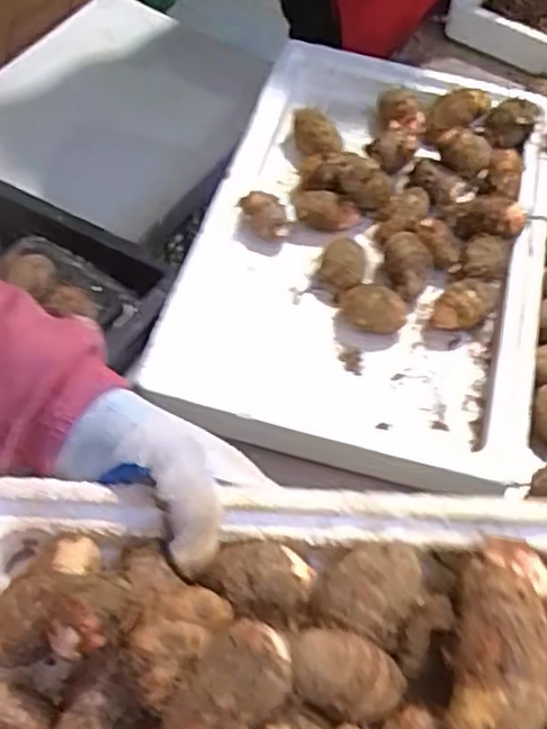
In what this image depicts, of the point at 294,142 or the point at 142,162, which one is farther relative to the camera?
the point at 142,162

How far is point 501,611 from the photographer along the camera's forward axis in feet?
1.05

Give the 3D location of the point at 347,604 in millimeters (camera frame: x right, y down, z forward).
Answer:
(34, 110, 366)

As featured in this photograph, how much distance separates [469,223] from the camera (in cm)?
72.5

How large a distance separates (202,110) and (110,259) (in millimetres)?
548

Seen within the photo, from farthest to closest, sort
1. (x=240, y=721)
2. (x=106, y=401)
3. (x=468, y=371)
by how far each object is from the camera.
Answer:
(x=468, y=371)
(x=106, y=401)
(x=240, y=721)

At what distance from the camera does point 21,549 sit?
0.42 m

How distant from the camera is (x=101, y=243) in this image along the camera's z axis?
0.74m

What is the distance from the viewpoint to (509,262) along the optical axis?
735mm

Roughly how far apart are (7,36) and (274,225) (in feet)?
5.10

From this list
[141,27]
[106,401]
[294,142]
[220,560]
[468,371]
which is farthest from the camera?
[141,27]

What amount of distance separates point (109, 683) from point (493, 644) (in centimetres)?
16.4

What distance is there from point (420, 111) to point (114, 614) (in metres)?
0.65

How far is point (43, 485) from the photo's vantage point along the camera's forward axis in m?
0.41

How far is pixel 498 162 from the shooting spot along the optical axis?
0.80 metres

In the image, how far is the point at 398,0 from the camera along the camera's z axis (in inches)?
43.55

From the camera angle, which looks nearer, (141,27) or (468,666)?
(468,666)

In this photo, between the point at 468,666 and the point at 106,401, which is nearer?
the point at 468,666

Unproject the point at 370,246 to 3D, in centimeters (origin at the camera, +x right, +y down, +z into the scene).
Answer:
(9.5, -11.4, 76.6)

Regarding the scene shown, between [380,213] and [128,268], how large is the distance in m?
0.24

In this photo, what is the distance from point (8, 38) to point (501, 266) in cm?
167.6

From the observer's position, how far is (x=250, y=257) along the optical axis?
0.74 metres

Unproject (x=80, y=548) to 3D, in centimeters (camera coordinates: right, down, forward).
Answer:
(-9.5, 9.0, 39.2)
